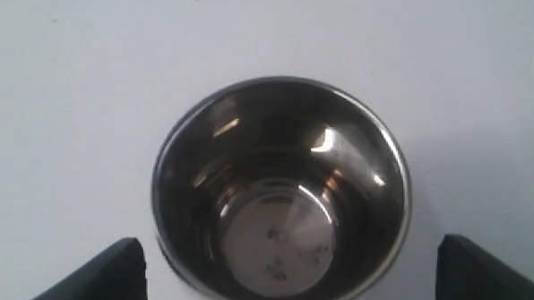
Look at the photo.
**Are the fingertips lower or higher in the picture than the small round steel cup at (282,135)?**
lower

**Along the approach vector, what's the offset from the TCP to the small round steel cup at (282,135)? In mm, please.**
46 mm

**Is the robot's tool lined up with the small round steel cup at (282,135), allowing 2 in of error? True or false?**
true

